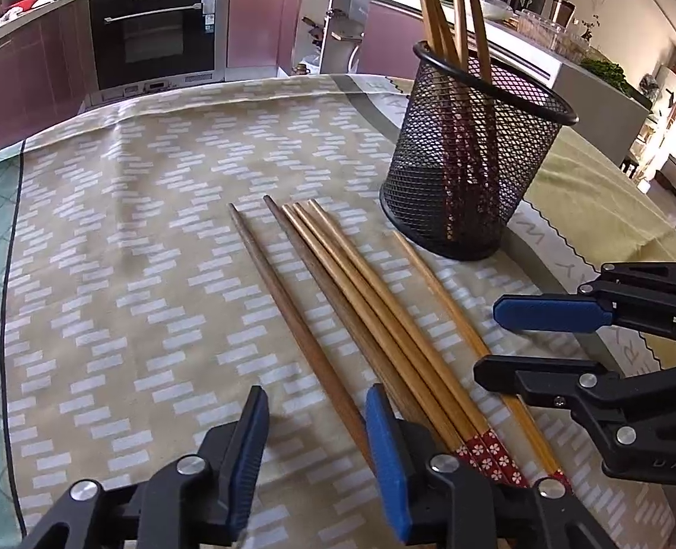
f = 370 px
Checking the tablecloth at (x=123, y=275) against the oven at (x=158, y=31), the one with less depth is the tablecloth.
